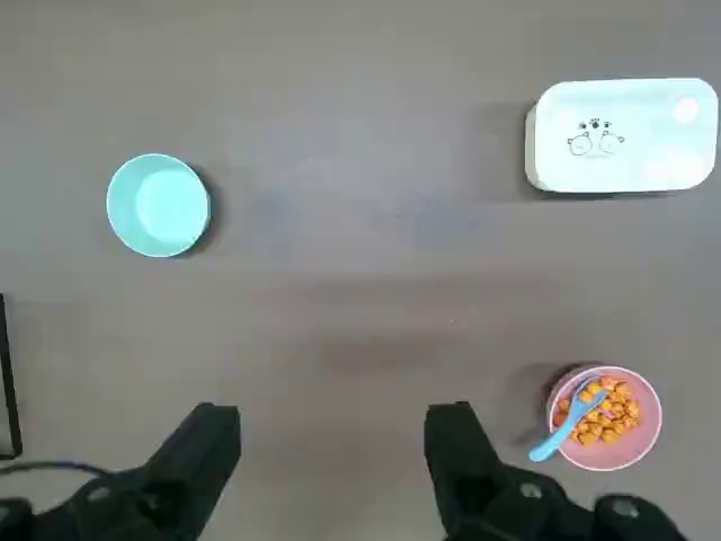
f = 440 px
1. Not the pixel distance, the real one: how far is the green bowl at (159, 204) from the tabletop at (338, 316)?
10.5 inches.
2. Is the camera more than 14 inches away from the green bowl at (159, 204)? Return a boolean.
True
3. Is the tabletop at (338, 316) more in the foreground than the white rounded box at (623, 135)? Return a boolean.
False
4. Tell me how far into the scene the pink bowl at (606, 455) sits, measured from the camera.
21.6 inches.
